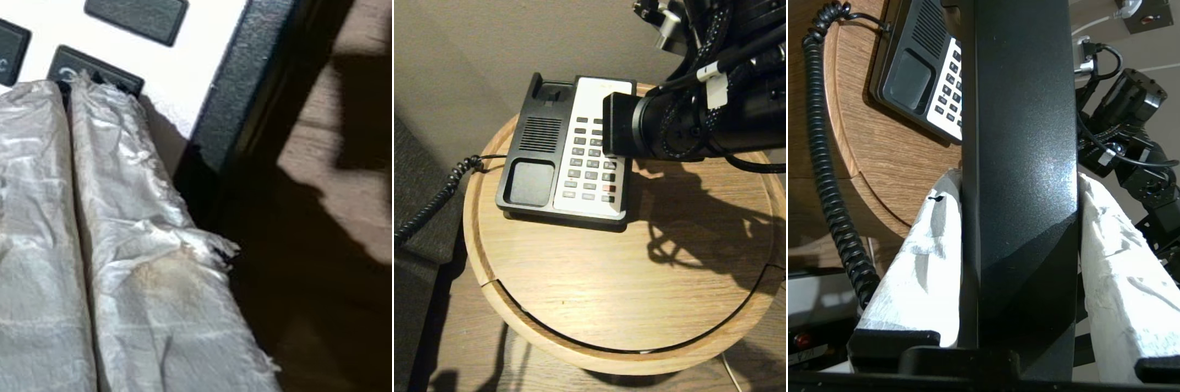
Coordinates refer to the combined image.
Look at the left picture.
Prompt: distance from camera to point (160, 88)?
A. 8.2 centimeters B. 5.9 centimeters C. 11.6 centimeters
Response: C

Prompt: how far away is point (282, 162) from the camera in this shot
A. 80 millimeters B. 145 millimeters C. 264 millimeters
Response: B

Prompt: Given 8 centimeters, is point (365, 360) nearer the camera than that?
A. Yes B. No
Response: B

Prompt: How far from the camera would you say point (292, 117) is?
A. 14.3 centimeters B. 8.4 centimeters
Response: A

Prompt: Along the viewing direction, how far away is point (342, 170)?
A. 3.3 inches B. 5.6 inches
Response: B

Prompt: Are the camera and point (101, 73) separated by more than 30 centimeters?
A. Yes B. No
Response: B

